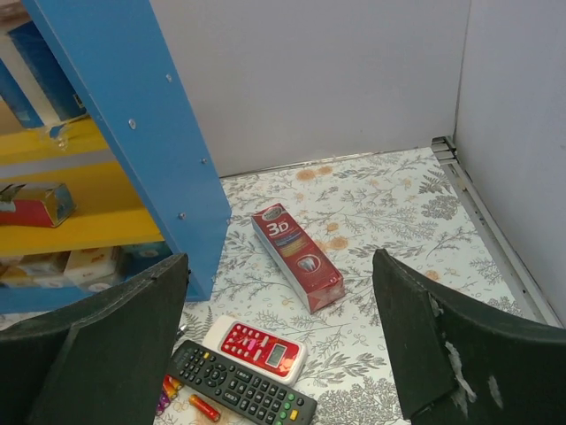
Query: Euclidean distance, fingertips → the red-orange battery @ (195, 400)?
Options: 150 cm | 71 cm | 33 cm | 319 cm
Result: 33 cm
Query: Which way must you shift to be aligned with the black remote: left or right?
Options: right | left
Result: left
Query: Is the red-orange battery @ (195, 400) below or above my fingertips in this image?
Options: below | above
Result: below
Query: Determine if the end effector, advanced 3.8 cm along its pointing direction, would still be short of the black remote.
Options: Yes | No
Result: No
